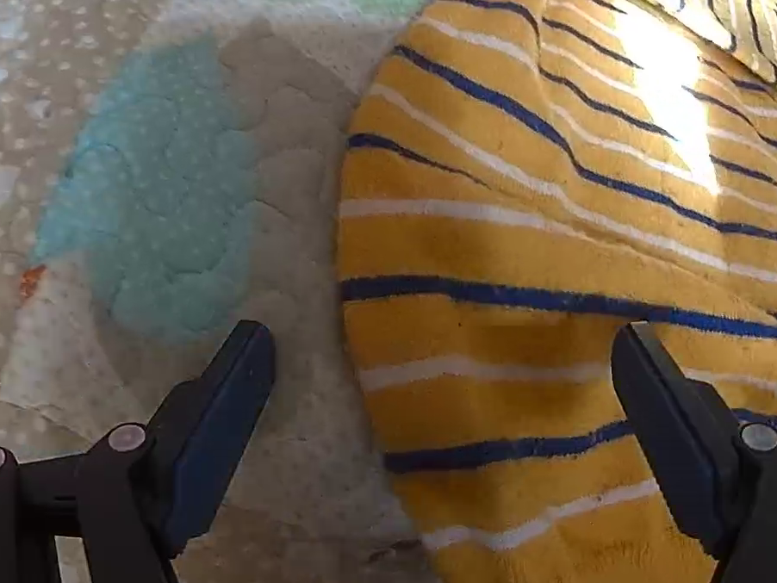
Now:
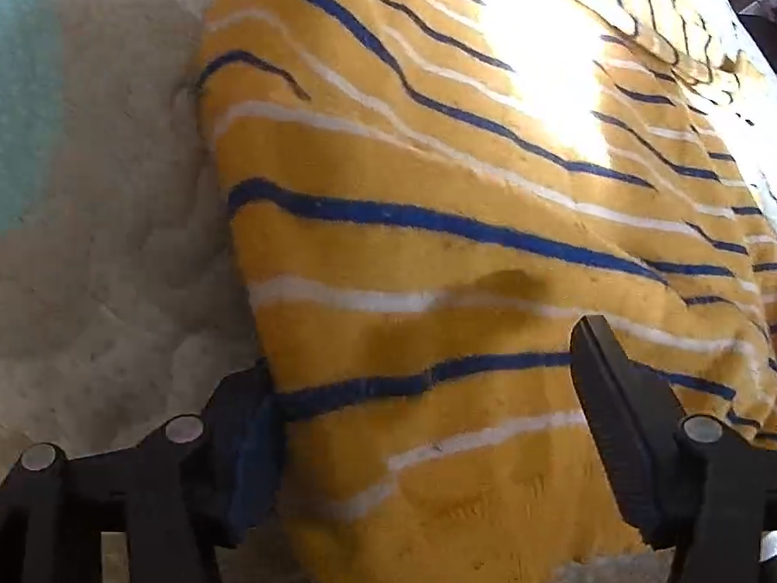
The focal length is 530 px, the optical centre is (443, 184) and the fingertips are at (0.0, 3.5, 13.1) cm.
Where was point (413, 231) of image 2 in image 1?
[588, 316]
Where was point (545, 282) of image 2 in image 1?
[704, 356]
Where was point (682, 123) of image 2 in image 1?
out of view
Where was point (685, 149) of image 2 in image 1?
out of view
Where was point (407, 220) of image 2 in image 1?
[582, 306]
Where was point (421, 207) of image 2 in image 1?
[592, 293]
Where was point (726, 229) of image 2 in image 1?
out of view
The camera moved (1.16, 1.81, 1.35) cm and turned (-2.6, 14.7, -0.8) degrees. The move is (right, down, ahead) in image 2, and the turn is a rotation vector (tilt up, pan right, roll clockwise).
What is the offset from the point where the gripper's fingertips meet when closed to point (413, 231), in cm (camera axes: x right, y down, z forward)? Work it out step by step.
Match in image 1: (588, 316)
Lens distortion: too large to triangulate
Estimated depth ≈ 12.3 cm
Right of the camera = (x − centre x) × depth ÷ focal length = (413 − 443) × 12.3 ÷ 530 = -0.7 cm
Down from the camera = (y − centre y) × depth ÷ focal length = (231 − 184) × 12.3 ÷ 530 = 1.1 cm
Offset = (right, down, depth) − fingertips = (-0.7, 1.1, 12.3) − (0.0, 3.5, 13.1) = (-0.7, -2.4, -0.8) cm
Between the fingers? no
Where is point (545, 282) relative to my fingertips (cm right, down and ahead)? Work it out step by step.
Match in image 1: (704, 356)
Lens distortion: too large to triangulate
Estimated depth ≈ 14.8 cm
Right of the camera = (x − centre x) × depth ÷ focal length = (545 − 443) × 14.8 ÷ 530 = 2.8 cm
Down from the camera = (y − centre y) × depth ÷ focal length = (282 − 184) × 14.8 ÷ 530 = 2.7 cm
Offset = (right, down, depth) − fingertips = (2.8, 2.7, 14.8) − (0.0, 3.5, 13.1) = (2.8, -0.8, 1.7) cm
Between the fingers? no
